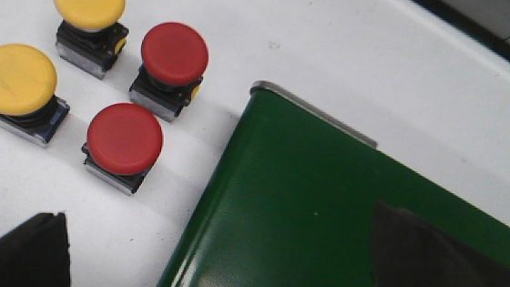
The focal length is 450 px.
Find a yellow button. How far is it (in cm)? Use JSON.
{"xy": [15, 77], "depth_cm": 22.3}
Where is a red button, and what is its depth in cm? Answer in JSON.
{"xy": [124, 134], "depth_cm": 22.6}
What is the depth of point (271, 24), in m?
0.356
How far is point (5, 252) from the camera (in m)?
0.077
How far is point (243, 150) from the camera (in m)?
0.248
